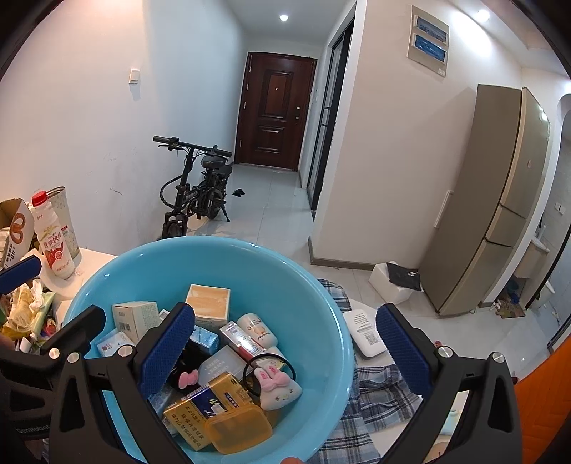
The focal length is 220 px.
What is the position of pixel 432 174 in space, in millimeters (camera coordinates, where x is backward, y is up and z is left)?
(-1237, 470, -1032)

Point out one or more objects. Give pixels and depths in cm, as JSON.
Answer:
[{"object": "white box", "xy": [392, 287], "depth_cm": 135.6}]

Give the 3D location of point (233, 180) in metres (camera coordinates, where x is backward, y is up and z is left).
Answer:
(-3.033, 0.870, 0.745)

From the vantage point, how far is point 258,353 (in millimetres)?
225

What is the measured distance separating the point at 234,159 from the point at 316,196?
6.518 ft

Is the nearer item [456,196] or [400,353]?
[400,353]

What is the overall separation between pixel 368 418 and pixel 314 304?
18.1cm

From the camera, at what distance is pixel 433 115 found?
3.326 ft

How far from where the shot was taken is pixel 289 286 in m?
0.269

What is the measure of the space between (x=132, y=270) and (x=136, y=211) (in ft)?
4.108

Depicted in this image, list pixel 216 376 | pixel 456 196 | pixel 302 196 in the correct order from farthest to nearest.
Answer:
1. pixel 302 196
2. pixel 456 196
3. pixel 216 376

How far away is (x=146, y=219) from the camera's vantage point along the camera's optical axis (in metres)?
1.335

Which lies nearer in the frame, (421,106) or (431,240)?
(421,106)

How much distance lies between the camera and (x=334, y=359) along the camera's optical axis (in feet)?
0.567

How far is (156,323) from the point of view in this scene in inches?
8.64

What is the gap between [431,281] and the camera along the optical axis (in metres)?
1.463

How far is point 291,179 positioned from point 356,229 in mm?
2182

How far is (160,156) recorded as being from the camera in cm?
135.1
